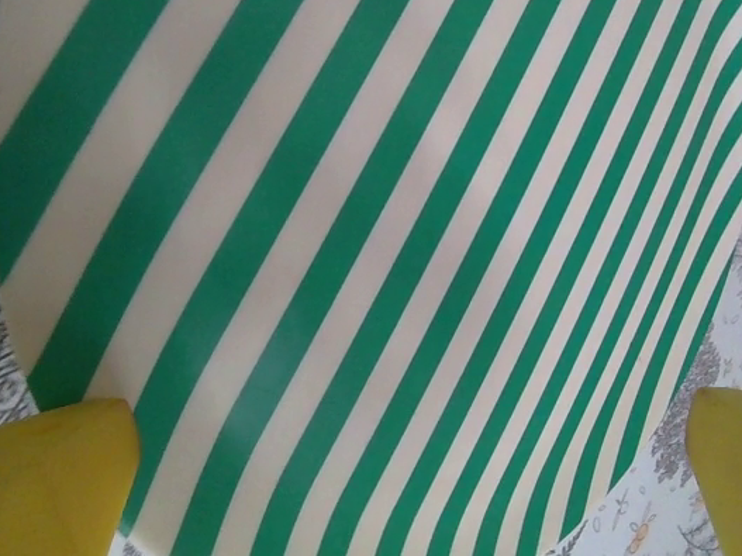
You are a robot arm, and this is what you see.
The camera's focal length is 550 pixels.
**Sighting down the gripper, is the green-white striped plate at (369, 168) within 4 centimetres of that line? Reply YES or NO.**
YES

